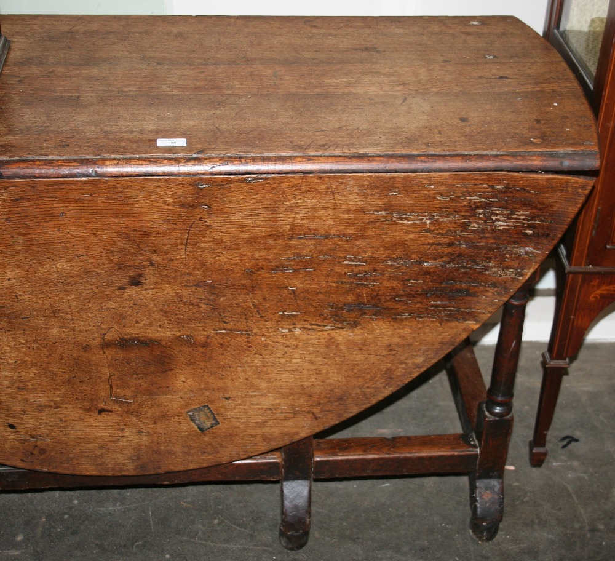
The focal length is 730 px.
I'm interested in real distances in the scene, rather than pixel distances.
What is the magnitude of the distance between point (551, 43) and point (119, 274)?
113 cm

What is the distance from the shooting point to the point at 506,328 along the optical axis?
150 cm

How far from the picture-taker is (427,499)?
1756 mm

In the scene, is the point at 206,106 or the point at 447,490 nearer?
the point at 206,106

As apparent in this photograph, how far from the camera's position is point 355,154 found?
3.79 ft

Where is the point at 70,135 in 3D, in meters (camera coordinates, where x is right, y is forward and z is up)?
(-0.39, 1.19, 0.24)

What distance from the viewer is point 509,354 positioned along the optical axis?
1.52 m

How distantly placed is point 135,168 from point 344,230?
0.35 meters

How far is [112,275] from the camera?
124cm

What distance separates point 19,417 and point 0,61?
0.69 m

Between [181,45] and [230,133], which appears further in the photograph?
[181,45]

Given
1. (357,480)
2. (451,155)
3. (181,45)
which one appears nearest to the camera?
(451,155)

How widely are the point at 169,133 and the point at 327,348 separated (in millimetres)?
480

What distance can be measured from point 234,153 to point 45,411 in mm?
645

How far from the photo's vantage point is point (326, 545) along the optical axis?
165cm

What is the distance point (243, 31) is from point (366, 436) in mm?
1055

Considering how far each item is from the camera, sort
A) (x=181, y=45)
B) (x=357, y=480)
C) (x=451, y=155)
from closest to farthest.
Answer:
1. (x=451, y=155)
2. (x=181, y=45)
3. (x=357, y=480)

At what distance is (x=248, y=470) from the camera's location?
5.23 ft

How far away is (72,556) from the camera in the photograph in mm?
1615

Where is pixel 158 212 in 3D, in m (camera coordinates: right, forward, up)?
(-0.24, 1.18, 0.11)

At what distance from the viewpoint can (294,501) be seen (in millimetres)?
1607

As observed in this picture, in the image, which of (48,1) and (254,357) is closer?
(254,357)

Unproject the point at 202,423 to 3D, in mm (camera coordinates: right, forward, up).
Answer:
(-208, 1450, -283)
